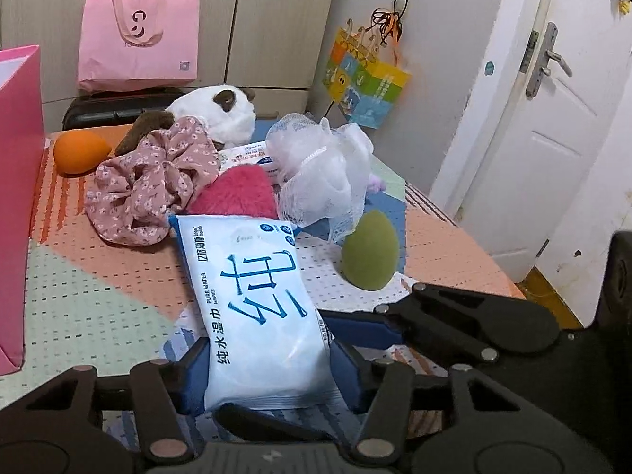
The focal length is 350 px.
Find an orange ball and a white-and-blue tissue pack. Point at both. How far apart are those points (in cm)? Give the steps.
Orange ball: pixel (80, 149), depth ≈ 26.0 cm
White-and-blue tissue pack: pixel (266, 331), depth ≈ 15.7 cm
Offset in the image plane ≈ 20.5 cm
Depth offset = 26.0 − 15.7 = 10.3 cm
Straight-line distance = √(offset in the image plane² + depth offset²) = √(20.5² + 10.3²) = 22.9 cm
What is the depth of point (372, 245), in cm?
22.1
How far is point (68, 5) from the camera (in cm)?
63.5
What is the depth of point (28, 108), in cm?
21.4
